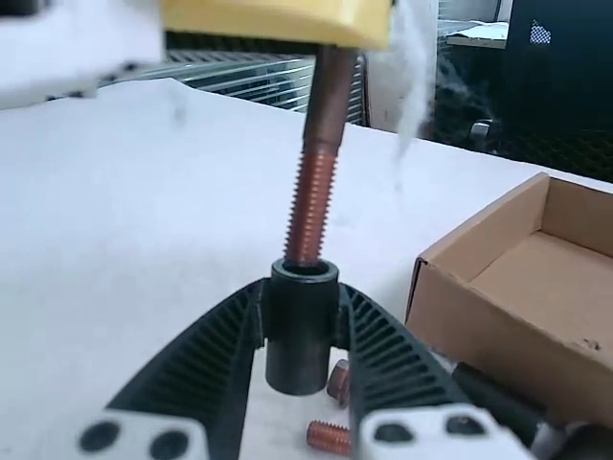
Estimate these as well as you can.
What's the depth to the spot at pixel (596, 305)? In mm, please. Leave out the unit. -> 244
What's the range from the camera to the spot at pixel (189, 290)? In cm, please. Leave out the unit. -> 26.1
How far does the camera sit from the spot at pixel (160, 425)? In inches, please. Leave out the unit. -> 2.9
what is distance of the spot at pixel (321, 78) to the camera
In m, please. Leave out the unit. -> 0.108
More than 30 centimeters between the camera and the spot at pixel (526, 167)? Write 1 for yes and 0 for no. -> 1
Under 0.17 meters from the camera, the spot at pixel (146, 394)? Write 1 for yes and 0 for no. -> 1
